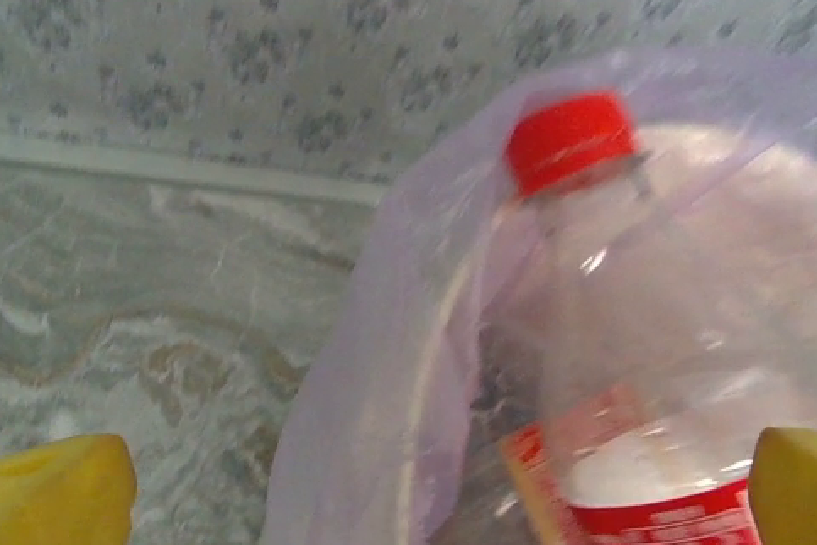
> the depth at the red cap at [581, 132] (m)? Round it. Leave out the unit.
0.15
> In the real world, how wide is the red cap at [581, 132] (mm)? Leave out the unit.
16
